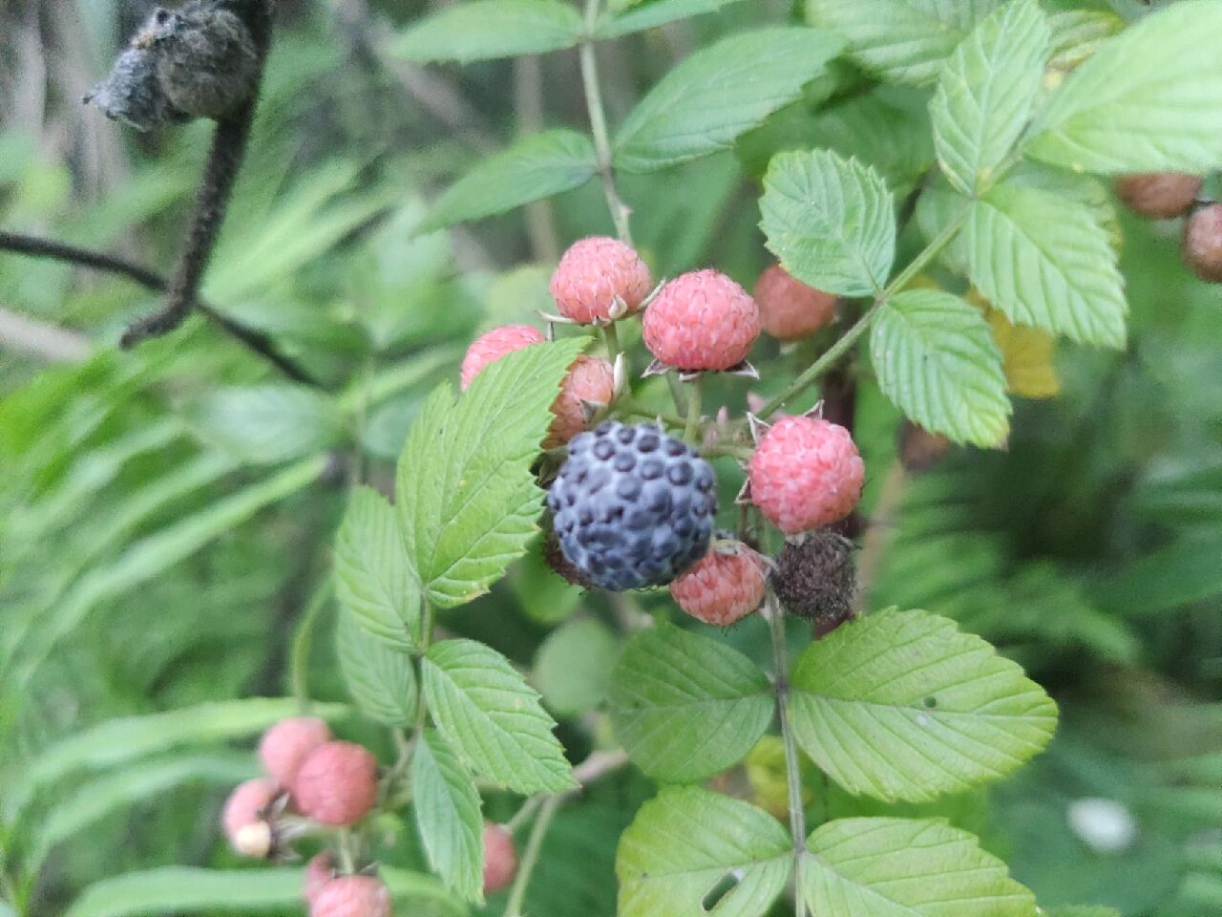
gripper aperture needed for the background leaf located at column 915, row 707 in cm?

1.7

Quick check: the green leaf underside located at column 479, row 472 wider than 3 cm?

no

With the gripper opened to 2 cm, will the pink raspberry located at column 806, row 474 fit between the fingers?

yes

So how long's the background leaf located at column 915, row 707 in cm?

2.5

